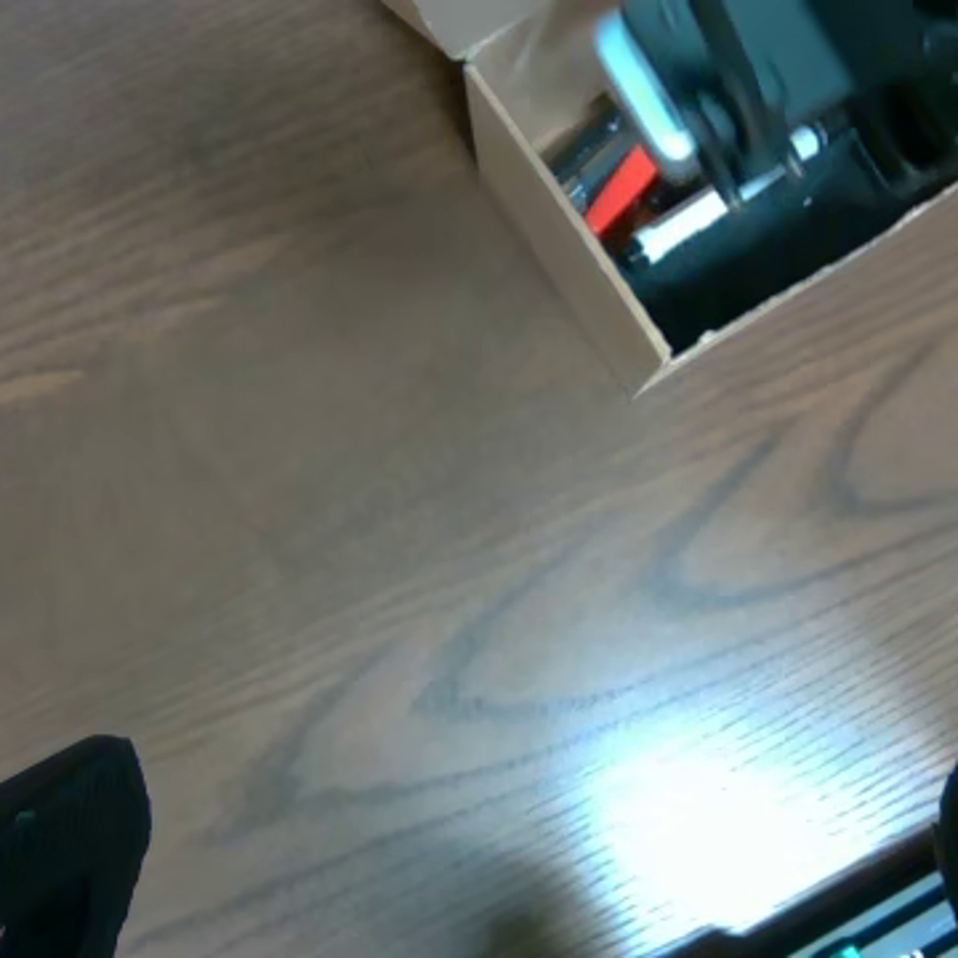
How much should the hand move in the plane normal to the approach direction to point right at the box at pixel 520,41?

0.6 cm to the left / 7.8 cm up

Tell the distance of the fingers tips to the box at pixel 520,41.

~30.7 cm

